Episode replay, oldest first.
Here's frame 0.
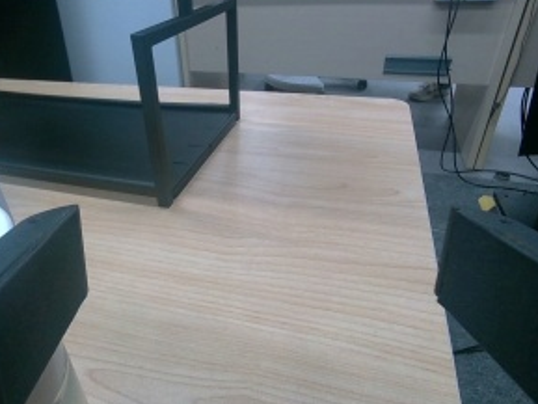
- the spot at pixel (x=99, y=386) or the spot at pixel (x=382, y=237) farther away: the spot at pixel (x=382, y=237)
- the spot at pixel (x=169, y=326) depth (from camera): 245 millimetres
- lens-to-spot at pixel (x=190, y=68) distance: 1782 millimetres
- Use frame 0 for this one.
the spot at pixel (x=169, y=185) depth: 356 millimetres
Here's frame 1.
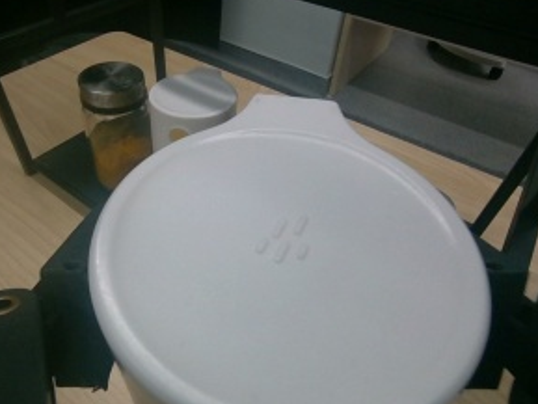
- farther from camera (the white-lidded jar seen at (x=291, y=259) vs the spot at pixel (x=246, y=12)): the spot at pixel (x=246, y=12)
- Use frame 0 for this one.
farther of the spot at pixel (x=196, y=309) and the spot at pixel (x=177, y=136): the spot at pixel (x=177, y=136)
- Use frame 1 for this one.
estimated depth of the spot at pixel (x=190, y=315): 64 millimetres
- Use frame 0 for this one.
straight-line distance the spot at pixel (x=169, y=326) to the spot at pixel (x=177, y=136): 268 millimetres
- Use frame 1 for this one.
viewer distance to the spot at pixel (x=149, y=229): 74 millimetres
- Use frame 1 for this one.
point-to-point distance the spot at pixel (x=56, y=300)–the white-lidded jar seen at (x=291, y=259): 43 millimetres
